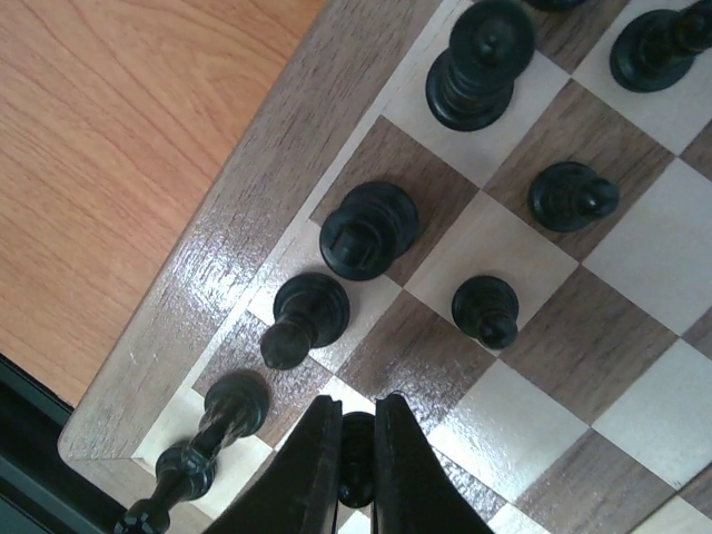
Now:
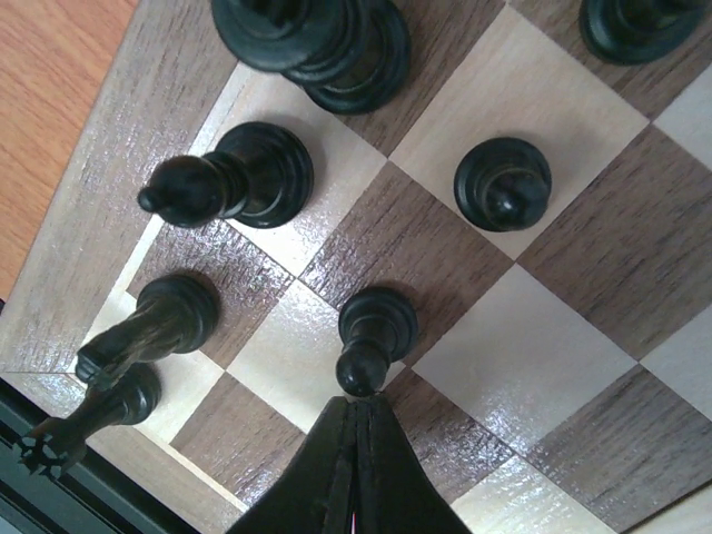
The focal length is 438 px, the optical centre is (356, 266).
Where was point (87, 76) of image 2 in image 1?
[149, 211]
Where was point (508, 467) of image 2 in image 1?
[503, 514]
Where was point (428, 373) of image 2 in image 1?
[437, 442]
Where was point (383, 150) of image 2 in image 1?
[399, 282]
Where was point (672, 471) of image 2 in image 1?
[623, 507]
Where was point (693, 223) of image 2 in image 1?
[615, 328]
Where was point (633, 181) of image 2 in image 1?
[573, 301]
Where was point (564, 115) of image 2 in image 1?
[523, 259]
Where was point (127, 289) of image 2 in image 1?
[192, 387]
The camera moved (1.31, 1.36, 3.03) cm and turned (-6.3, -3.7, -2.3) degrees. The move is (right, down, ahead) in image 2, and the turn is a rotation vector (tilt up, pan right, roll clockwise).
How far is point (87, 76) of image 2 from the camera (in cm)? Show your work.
Match in image 1: (149, 211)
Lens distortion: small
With the camera's turn undone = (149, 211) rotated by (6.3, 3.7, 2.3) degrees = (182, 156)
Shift in x = 182 − 87 = 95 px
Pixels from centre = 182 − 356 = -174 px
Depth = (focal length × move right − pixels from centre × move ahead) ÷ shift = (438 × 1.31 − (-174) × 3.03) ÷ 95 = (573.78 − (-527.22)) ÷ 95 = 1101 ÷ 95 = 11.6 cm
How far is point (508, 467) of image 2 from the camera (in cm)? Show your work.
Match in image 1: (503, 514)
Lens distortion: small
With the camera's turn undone = (503, 514) rotated by (6.3, 3.7, 2.3) degrees = (517, 465)
Shift in x = 517 − 508 = 9 px, too small to triangulate
Estimated depth ≈ 9.3 cm
